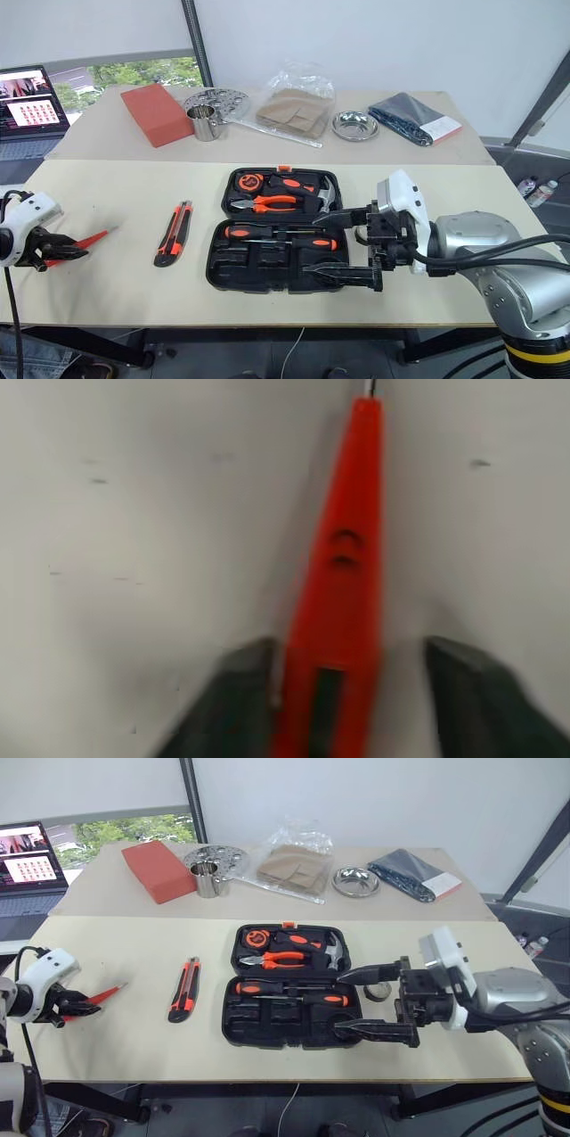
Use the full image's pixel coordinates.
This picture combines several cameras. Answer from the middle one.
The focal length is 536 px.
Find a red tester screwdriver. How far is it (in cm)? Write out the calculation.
Location: (334, 641)
Opposite edges: (285, 645), (381, 657)
Size in the image = sqrt((381 - 285)^2 + (657 - 645)^2) = 97 px
Actual size ≈ 1.8 cm
Distance from the camera = focal length * actual size / size in the image = 536 * 1.8 / 97 = 9.9 cm
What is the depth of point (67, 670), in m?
0.109
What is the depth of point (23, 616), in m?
0.109
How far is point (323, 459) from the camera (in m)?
0.094
